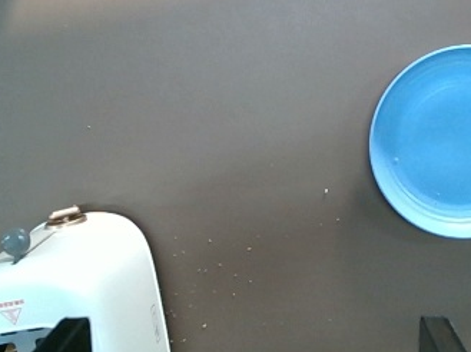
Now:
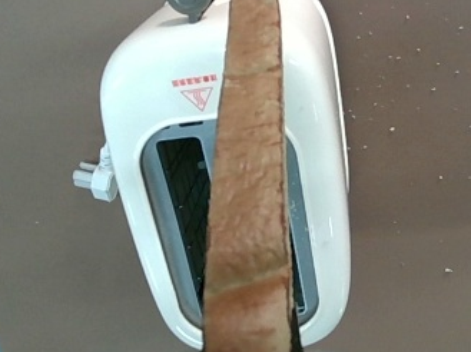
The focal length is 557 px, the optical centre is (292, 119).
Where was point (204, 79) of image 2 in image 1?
[15, 303]
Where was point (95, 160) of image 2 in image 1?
out of view
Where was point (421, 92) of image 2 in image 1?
[225, 296]
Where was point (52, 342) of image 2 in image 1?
out of view
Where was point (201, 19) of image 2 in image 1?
[23, 258]
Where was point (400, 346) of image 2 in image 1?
out of view
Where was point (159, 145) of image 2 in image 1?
out of view
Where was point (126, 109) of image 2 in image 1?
out of view
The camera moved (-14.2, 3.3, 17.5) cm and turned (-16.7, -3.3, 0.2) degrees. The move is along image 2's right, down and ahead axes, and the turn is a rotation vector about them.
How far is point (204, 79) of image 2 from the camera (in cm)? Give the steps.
Match in image 1: (15, 303)
Lens distortion: small
With the camera's turn undone = (15, 303) rotated by (16.7, 3.3, -0.2) degrees = (67, 133)
Shift in x = 67 − 204 = -137 px
Pixels from centre = 67 − 292 = -225 px
Depth = (focal length × move right − pixels from centre × move ahead) ÷ shift = (557 × (-14.2) − (-225) × 17.5) ÷ (-137) = (-7909.4 − (-3937.5)) ÷ (-137) = -3971.9 ÷ (-137) = 29.0 cm
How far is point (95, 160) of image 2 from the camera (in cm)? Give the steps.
Match in image 1: out of view, so can't triangulate
Depth by eye ≈ 49.3 cm
